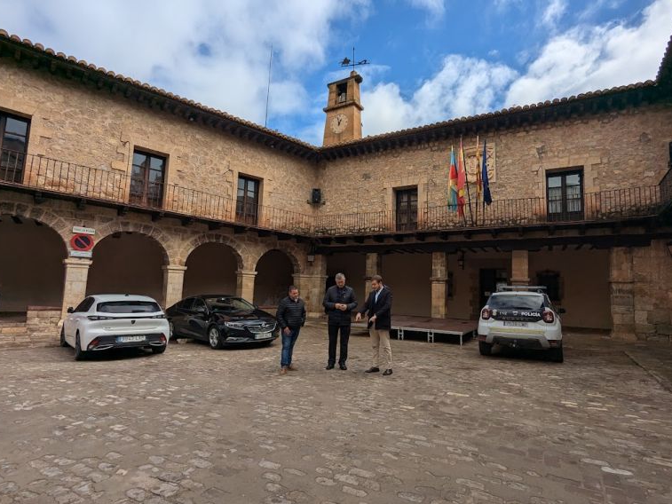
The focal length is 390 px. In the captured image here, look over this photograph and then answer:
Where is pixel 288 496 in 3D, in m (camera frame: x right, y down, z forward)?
(-0.33, 1.69, 2.70)

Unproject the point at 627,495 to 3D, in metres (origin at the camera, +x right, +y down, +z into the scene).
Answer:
(2.06, 1.73, 2.67)

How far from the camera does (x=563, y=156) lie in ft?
41.4

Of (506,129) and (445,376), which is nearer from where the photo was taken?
(445,376)

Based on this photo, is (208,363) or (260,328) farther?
(260,328)

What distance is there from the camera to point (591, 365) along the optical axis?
758cm

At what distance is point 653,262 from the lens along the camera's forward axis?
36.1ft

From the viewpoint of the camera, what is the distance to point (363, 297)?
61.8 ft

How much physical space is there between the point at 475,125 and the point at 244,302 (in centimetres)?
1024

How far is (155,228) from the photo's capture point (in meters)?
12.8

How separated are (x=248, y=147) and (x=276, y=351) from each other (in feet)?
31.1

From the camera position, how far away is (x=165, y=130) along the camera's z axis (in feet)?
44.5

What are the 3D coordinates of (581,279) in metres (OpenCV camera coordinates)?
(9.67, 1.07, 14.92)

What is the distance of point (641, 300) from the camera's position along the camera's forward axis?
1113 centimetres

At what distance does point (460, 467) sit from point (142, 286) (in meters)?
15.4

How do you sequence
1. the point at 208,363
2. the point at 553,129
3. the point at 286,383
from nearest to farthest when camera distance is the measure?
1. the point at 286,383
2. the point at 208,363
3. the point at 553,129

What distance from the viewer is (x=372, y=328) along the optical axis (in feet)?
22.1

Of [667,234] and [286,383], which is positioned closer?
[286,383]

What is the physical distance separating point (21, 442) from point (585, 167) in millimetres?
14640

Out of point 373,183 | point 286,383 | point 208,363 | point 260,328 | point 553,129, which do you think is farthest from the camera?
point 373,183

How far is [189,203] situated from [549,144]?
12.6 m

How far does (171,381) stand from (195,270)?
11.5 metres

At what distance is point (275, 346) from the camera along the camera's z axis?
10.1m
